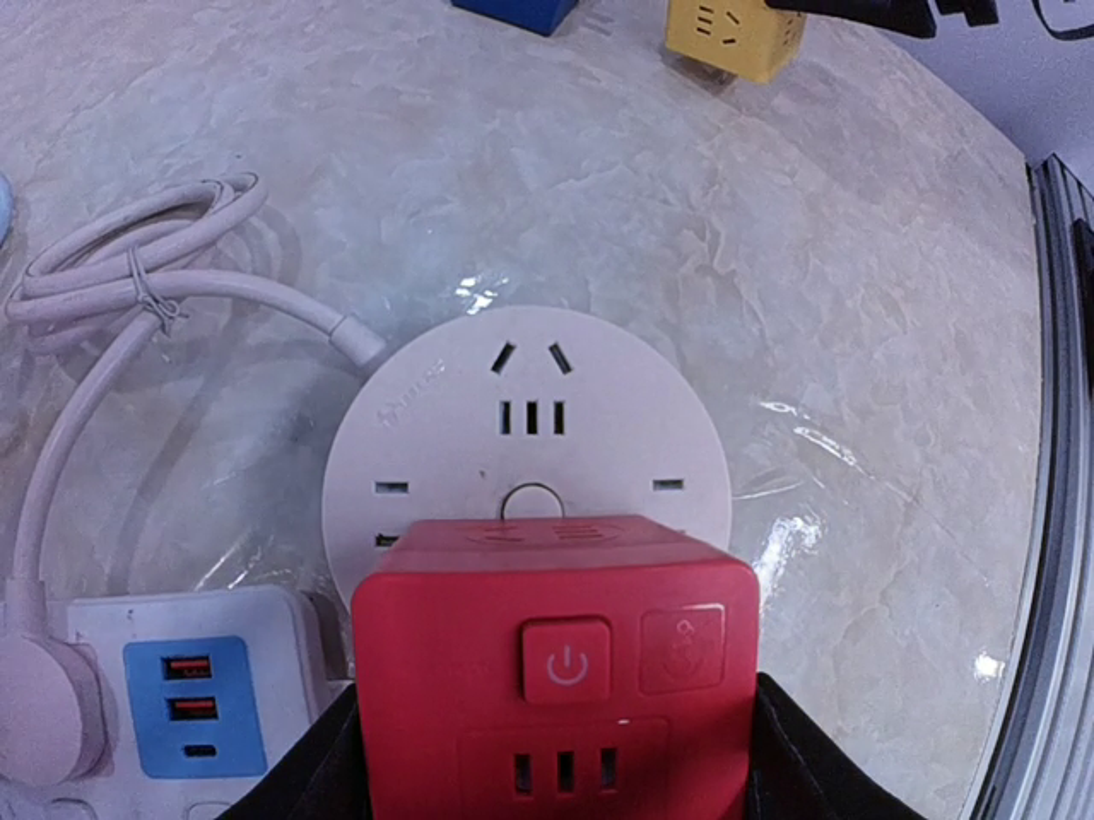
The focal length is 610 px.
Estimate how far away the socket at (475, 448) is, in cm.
14.9
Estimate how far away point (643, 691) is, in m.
0.08
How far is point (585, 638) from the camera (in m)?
0.08
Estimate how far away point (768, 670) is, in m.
0.18
